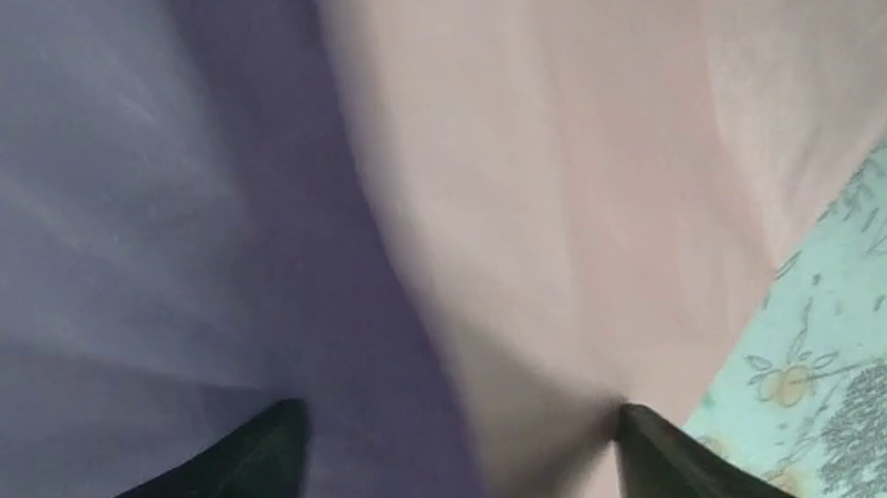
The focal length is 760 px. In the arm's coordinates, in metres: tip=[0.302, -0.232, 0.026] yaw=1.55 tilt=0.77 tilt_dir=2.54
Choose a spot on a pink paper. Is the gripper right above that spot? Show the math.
Pink paper: at (634, 62)
Spot straight below the gripper: (438, 397)
Error right in the picture ≈ 0.046 m
Error up in the picture ≈ 0.069 m
Picture right, in the arm's axes = (cos(yaw), sin(yaw)) = (cos(1.55), sin(1.55)) = (0.021, 1.000)
Picture up, in the arm's axes = (-sin(yaw), cos(yaw)) = (-1.000, 0.021)
Move = error right × picture right + error up × picture up = 0.046 × (0.021, 1.000) + 0.069 × (-1.000, 0.021) = (-0.068, 0.047) m
Goal = tip + move = (0.302, -0.232) + (-0.068, 0.047) = (0.234, -0.185) m
Length of the move = √((-0.068)² + 0.047²) = 0.083 m
Lined up (within 0.02 m)? 0.083 ≥ 0.02, so no
